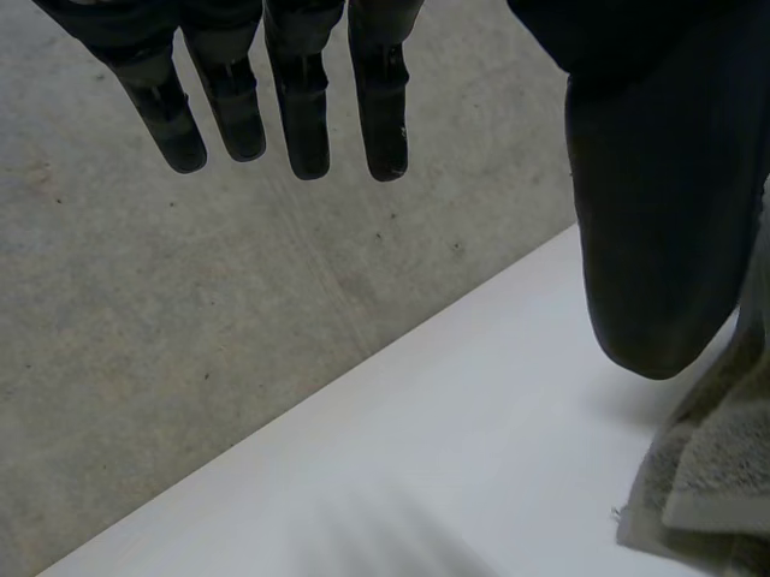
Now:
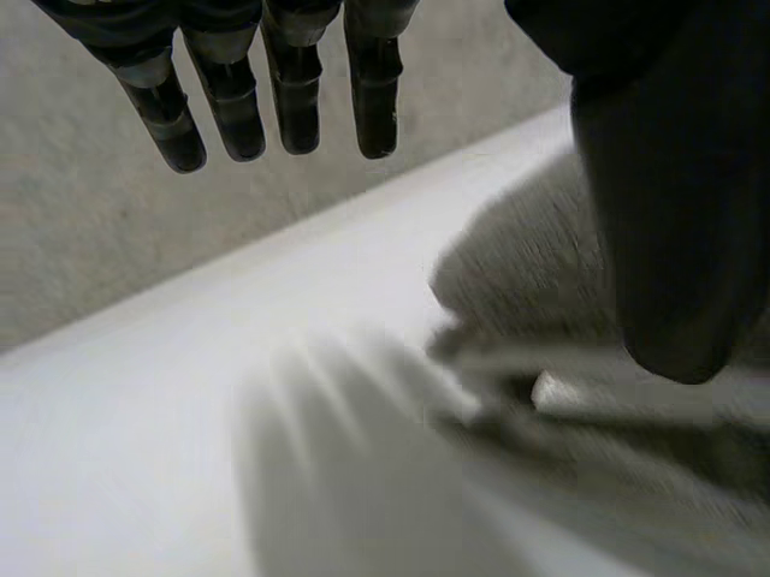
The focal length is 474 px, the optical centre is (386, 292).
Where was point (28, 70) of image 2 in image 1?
[122, 260]
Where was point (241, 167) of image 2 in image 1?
[310, 315]
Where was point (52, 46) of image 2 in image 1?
[142, 236]
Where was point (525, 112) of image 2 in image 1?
[561, 222]
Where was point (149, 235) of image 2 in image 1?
[230, 392]
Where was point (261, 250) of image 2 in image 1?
[342, 397]
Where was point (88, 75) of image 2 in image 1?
[172, 255]
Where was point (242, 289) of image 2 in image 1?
[346, 450]
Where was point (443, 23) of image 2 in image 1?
[476, 159]
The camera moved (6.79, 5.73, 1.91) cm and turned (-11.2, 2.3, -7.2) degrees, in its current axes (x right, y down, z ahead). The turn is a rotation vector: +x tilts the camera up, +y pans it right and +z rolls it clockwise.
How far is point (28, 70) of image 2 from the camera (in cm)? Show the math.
Match in image 1: (122, 260)
Lens distortion: small
With the camera's turn undone = (122, 260) rotated by (11.2, -2.3, 7.2) degrees = (98, 126)
Shift in x = 98 - 28 = 70 px
Pixels from centre = 98 - 386 = -288 px
Depth = (focal length · move right - pixels from centre · move ahead) / shift = (474 · 6.79 - (-288) · 1.91) / 70 = (3218.46 - (-550.08)) / 70 = 3768.54 / 70 = 53.8 cm
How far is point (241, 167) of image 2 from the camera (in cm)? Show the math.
Match in image 1: (310, 315)
Lens distortion: small
With the camera's turn undone = (310, 315) rotated by (11.2, -2.3, 7.2) degrees = (293, 211)
Shift in x = 293 - 241 = 52 px
Pixels from centre = 293 - 386 = -93 px
Depth = (focal length · move right - pixels from centre · move ahead) / shift = (474 · 6.79 - (-93) · 1.91) / 52 = (3218.46 - (-177.63)) / 52 = 3396.09 / 52 = 65.3 cm
